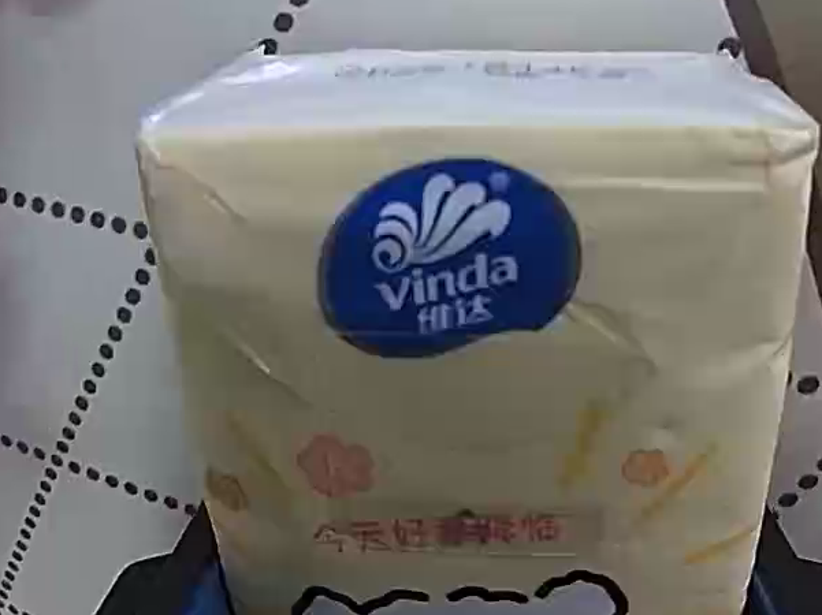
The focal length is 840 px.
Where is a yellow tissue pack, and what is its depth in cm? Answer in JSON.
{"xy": [484, 304], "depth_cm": 7.5}
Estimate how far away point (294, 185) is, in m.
0.07
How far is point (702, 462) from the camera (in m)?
0.08
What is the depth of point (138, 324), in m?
0.15
